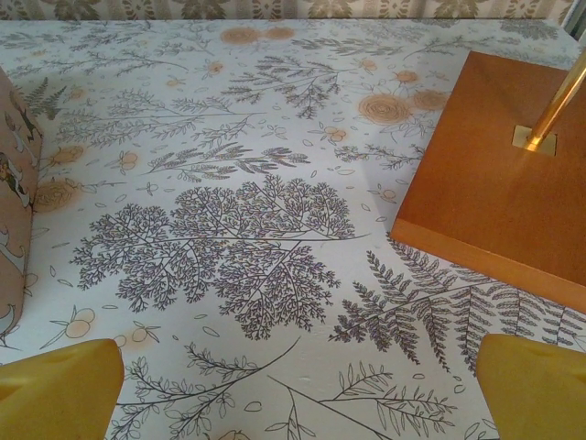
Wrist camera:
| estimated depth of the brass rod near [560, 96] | 204 mm |
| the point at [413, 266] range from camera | 190 mm |
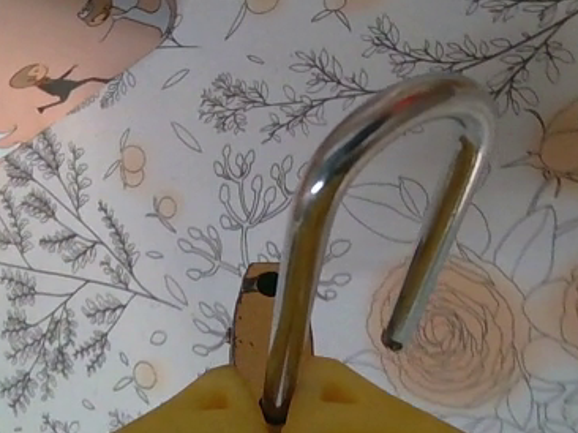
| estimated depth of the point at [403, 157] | 161 mm |
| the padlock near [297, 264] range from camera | 76 mm |
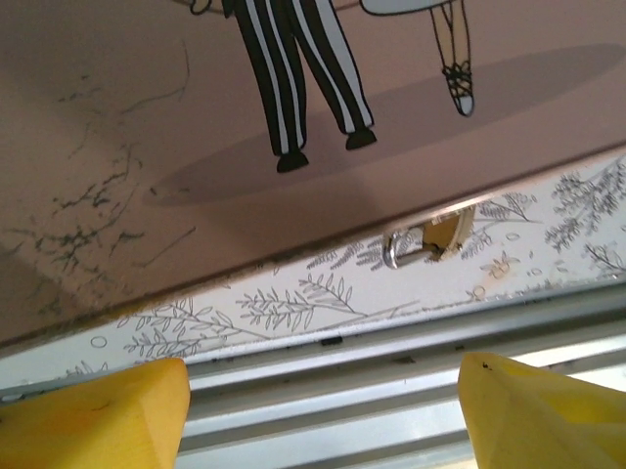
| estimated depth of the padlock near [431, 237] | 169 mm |
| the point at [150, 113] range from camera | 71 mm |
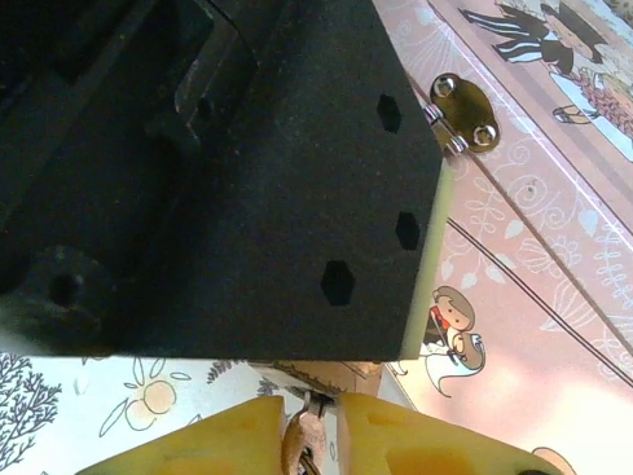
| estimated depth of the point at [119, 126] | 50 mm |
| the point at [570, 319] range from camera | 123 mm |
